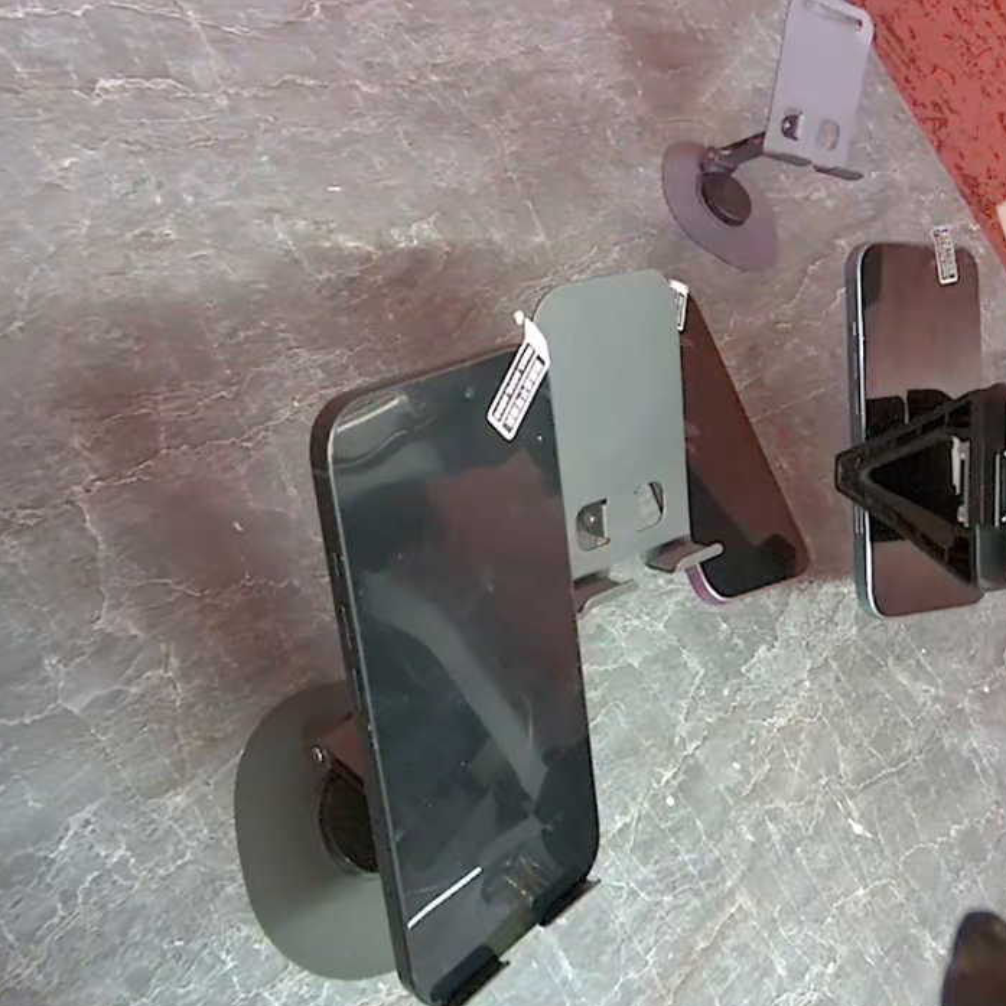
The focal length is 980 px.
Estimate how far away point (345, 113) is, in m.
0.453
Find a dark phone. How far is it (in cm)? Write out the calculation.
Position in the image: (438, 494)
Endpoints: (423, 375), (505, 951)
Size in the image = √((505 - 423)² + (951 - 375)²) = 582 px
True size ≈ 14.4 cm
Depth = focal length · true size / size in the image = 980 · 14.4 / 582 = 24.2 cm
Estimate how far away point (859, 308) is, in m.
0.400
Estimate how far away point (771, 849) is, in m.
0.379
